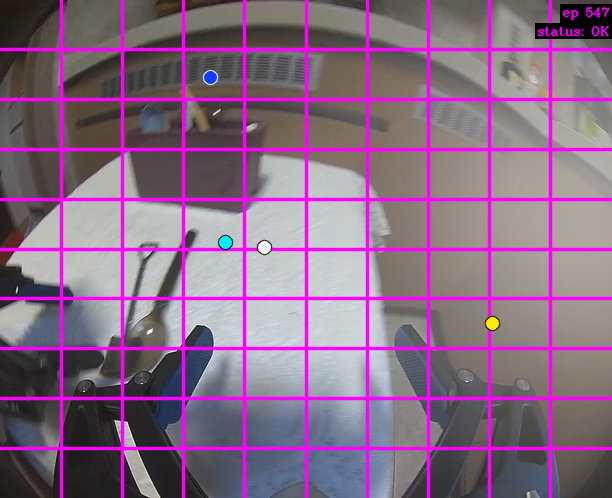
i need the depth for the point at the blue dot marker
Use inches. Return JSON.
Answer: {"estimate_in": 13.5}
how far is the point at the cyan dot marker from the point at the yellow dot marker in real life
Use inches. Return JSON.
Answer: {"estimate_in": 26.9}
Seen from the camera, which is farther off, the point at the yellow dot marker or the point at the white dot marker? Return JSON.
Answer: {"estimate": "point at the yellow dot marker"}
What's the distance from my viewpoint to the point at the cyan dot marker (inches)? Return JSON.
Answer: {"estimate_in": 9.6}
